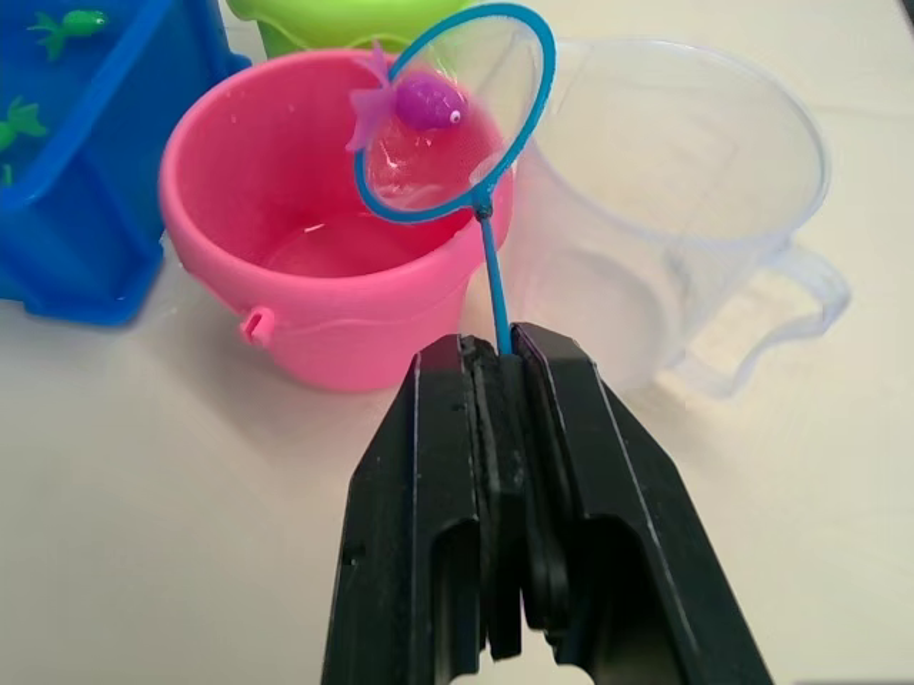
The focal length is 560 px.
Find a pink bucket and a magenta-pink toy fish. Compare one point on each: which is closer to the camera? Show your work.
Pink bucket: pixel (344, 291), depth ≈ 15.9 cm
Magenta-pink toy fish: pixel (426, 103), depth ≈ 18.4 cm
Compare the depths: 15.9 < 18.4
Answer: pink bucket
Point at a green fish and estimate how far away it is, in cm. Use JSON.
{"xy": [80, 22], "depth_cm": 30.9}
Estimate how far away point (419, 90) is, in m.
0.184
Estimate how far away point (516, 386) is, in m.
0.074
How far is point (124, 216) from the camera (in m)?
0.230
